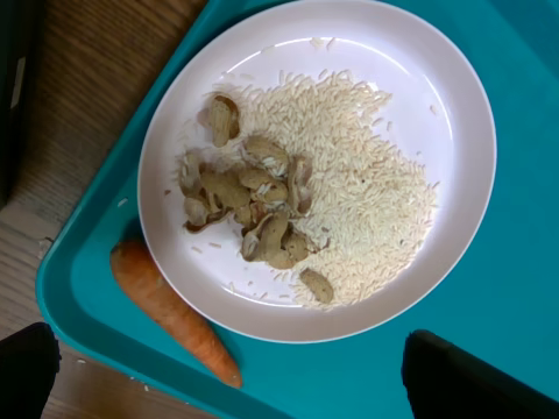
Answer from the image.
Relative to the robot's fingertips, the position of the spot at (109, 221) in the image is higher.
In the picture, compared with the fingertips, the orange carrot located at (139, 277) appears higher.
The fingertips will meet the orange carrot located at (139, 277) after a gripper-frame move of 0.048 metres to the left, 0.047 metres down and 0.092 metres forward.
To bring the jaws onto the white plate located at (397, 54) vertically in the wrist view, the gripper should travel 0.060 metres up.
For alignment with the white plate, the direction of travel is right.
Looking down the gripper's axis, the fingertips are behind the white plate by 0.130 metres.
